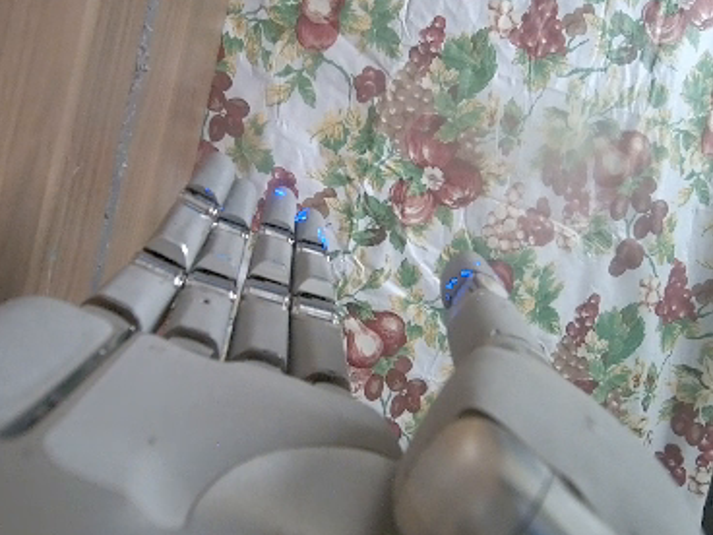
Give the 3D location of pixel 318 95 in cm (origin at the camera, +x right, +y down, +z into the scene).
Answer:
(-5.0, -20.3, 54.8)

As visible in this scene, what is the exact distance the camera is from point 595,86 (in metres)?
0.616

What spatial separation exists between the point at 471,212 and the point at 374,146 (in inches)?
6.13

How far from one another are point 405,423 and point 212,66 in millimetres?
494

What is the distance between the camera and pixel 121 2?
225 millimetres

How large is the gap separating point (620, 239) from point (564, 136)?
0.159 metres

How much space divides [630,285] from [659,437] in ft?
0.742

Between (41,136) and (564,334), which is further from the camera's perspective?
(564,334)

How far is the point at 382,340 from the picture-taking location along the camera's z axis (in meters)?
0.592

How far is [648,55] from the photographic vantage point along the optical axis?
0.626 metres

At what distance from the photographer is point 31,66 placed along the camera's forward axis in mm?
159

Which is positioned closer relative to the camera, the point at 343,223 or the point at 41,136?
the point at 41,136

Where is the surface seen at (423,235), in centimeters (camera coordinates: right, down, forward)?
(8.7, -4.0, 59.1)

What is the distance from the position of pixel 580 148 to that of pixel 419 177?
0.230 m

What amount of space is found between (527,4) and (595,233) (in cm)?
30.1

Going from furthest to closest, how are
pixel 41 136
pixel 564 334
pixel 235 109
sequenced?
pixel 564 334
pixel 235 109
pixel 41 136

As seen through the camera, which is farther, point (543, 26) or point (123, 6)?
point (543, 26)

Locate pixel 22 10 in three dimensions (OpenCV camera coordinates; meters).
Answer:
(-0.122, -0.086, 0.146)

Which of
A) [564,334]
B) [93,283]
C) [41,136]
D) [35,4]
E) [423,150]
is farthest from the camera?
[564,334]

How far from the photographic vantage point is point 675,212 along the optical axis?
66.0cm

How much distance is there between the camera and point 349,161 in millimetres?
563

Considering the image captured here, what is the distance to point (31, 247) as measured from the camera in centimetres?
18.8

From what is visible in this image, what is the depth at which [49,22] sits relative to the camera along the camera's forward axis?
0.164 metres
